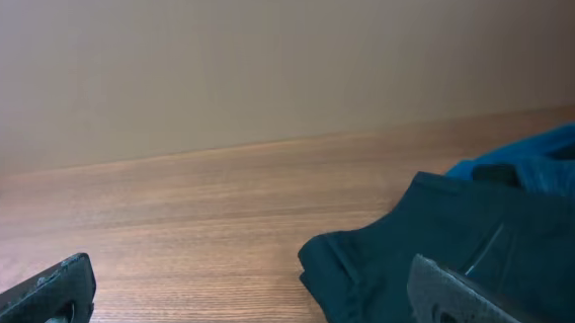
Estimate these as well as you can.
Input: Relative to the hand, does the dark cloth at (501, 233) fall on the left or right? Reply in plain English.
Output: I'd say right.
Input: Would moving the gripper 300 mm in its pointing direction leave it still before the dark cloth at (501, 233)? (yes/no)
Output: No.
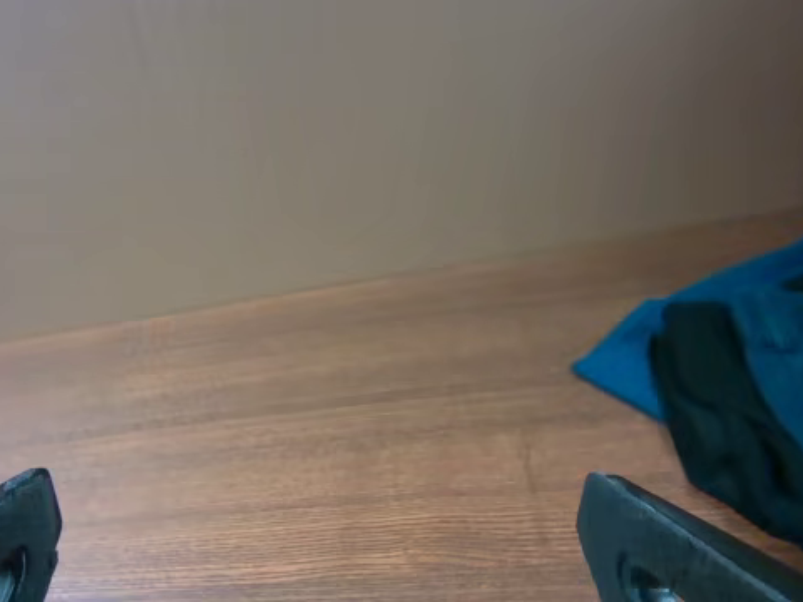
Input: Relative to the hand, does the dark cloth at (750, 467) fall on the left or right? Reply in plain English.
Output: I'd say right.
Input: Would moving the gripper 350 mm in its pointing direction leave it still before the dark cloth at (750, 467)? (yes/no)
Output: No.
